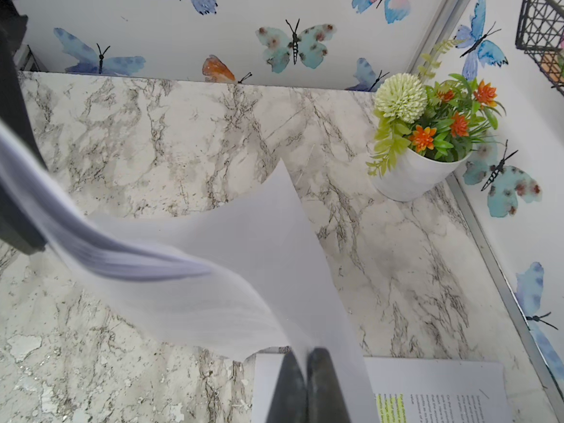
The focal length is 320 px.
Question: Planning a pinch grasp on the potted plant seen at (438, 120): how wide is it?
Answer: The estimated width of the potted plant seen at (438, 120) is 12.9 centimeters.

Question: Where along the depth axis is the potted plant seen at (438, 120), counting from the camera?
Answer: The distance between the lens and the potted plant seen at (438, 120) is 41.5 centimeters.

